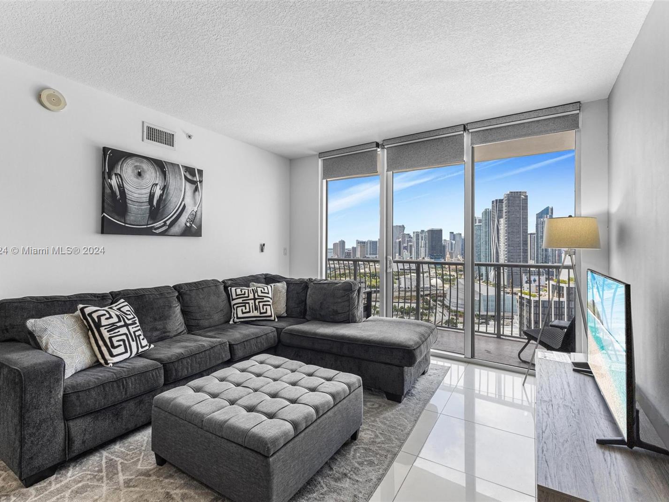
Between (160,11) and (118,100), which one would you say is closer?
(160,11)

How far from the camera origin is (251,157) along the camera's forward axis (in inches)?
174

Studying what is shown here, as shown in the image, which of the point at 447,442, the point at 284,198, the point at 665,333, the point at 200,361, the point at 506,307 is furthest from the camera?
the point at 284,198

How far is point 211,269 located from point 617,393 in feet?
11.7

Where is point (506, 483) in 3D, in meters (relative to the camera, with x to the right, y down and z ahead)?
(0.90, 1.22, 1.81)

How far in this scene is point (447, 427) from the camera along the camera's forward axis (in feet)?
7.75

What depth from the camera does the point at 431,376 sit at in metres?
3.30

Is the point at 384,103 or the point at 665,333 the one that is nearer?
the point at 665,333

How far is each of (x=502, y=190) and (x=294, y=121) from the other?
7.62 feet

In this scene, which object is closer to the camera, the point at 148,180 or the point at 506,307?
the point at 148,180

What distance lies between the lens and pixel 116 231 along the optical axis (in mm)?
2959

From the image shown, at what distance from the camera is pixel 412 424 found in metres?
2.40

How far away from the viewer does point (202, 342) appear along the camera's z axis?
272 centimetres

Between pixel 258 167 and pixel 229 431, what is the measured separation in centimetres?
357

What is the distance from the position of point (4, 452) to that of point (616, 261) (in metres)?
4.13

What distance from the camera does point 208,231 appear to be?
3.84 m

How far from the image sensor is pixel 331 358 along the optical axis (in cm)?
308

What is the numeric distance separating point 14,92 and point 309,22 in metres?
2.15

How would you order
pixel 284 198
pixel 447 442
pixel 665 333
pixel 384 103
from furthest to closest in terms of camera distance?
pixel 284 198 → pixel 384 103 → pixel 447 442 → pixel 665 333

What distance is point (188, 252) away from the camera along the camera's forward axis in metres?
3.61

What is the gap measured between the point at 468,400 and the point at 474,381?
0.45 meters

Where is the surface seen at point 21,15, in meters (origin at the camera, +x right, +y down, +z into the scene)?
(-1.78, -1.34, 1.93)

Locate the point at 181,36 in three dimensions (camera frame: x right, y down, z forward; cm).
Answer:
(-96, -134, 214)
